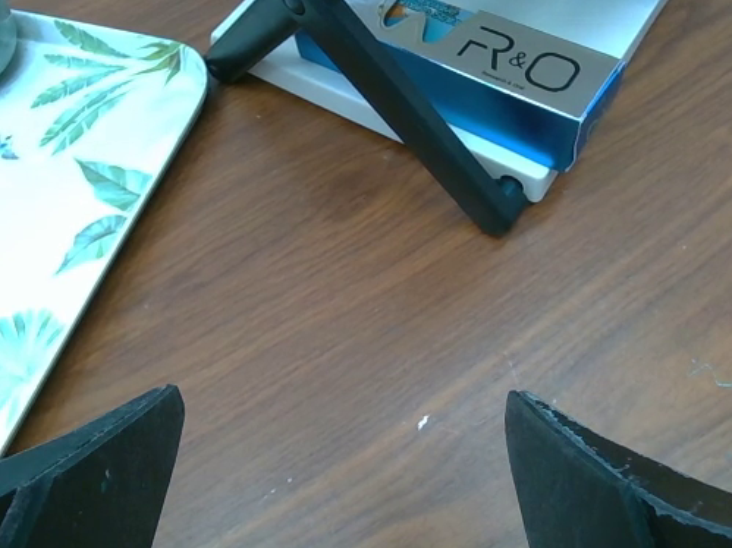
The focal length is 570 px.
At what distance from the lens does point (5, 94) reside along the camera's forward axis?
0.422 meters

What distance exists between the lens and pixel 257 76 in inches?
15.79

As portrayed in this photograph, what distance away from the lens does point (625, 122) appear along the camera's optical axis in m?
0.355

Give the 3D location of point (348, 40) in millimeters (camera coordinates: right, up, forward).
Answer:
(-8, 107, 268)

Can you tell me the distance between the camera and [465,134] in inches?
12.93

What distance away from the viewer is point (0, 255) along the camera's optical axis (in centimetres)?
35.8

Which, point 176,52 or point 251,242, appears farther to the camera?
point 176,52

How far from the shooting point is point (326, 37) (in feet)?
0.893

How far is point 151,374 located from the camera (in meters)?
0.317

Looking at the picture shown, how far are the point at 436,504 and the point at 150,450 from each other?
0.595 feet

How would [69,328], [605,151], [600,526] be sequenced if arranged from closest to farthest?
[600,526] < [69,328] < [605,151]

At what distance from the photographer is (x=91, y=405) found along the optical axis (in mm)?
313

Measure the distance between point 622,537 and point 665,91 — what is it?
35.6 centimetres

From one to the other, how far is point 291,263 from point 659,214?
213 mm

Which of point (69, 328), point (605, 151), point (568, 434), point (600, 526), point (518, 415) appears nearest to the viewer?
point (600, 526)

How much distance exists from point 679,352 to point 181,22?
1.345 feet

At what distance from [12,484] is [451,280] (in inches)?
10.25

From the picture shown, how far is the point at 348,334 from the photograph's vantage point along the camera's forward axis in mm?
314

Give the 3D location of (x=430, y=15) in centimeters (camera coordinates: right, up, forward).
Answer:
(3.6, 14.3, 32.3)

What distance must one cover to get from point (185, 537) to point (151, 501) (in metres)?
0.175

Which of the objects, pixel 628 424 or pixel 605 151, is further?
pixel 605 151

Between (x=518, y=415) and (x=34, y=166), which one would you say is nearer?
(x=518, y=415)

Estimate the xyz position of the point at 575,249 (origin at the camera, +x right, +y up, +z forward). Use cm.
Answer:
(11.8, 1.3, 32.1)
